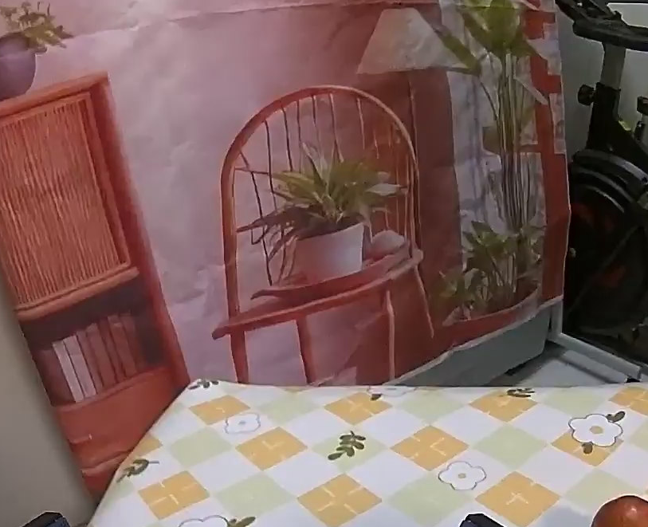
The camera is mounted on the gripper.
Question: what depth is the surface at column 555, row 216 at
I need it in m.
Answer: 1.391 m.

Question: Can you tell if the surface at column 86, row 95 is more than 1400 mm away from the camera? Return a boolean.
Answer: False

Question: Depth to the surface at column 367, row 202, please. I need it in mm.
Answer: 1066 mm.

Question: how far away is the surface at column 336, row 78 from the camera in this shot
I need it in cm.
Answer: 97.4 cm.

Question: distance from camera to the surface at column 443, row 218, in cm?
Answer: 118.5 cm.

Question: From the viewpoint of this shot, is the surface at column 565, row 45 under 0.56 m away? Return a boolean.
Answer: False

